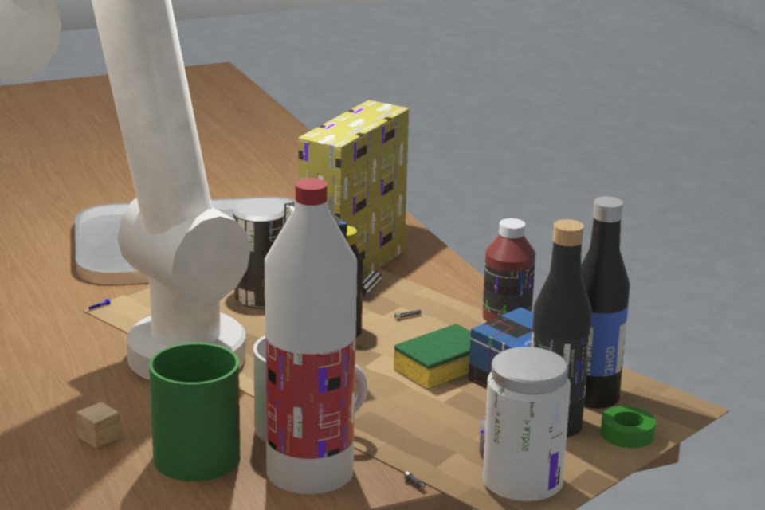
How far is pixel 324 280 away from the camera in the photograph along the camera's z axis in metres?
1.510

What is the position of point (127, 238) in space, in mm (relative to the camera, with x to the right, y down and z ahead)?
(-281, -18, 1787)

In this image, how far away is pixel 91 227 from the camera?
2.193m

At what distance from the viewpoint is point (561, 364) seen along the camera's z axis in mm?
1567

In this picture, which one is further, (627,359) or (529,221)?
(529,221)

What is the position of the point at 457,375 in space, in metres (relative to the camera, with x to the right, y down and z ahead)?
(0.084, 0.136, 1.822)

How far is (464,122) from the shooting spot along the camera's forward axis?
5.378 metres

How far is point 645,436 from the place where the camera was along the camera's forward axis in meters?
1.691

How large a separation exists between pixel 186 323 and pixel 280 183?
612 mm

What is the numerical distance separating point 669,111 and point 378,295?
3.684m

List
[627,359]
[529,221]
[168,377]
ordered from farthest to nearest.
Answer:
[529,221]
[627,359]
[168,377]

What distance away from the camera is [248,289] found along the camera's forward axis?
1968 millimetres

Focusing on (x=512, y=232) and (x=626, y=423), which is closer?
(x=626, y=423)

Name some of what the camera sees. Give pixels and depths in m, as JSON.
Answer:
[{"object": "bottle", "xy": [508, 271], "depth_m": 1.919}]

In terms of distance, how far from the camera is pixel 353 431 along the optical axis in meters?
1.614

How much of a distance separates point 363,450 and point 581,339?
25.2 cm

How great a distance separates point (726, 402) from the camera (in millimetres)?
3650

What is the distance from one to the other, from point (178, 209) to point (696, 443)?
79.29 inches
